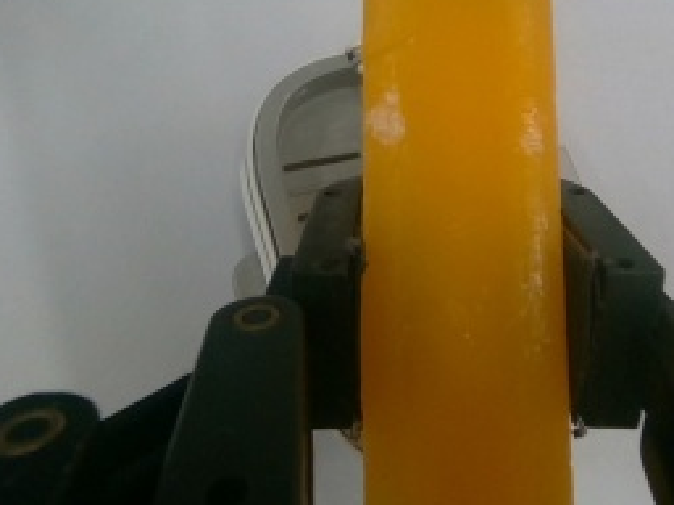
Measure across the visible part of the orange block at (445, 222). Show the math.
Physical span ≈ 2.8 cm
Edges: (362, 225), (559, 220)
Span in pixels = √((559 - 362)² + (225 - 220)²) = 197 px
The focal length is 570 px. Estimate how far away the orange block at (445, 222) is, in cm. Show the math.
Depth = focal length · physical span / span in pixels = 570 · 2.8 / 197 = 8.1 cm
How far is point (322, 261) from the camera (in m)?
0.08
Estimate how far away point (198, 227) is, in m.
0.21
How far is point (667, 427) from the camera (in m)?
0.07
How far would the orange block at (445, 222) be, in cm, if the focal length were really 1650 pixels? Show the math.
Depth = focal length · physical span / span in pixels = 1650 · 2.8 / 197 = 23.5 cm
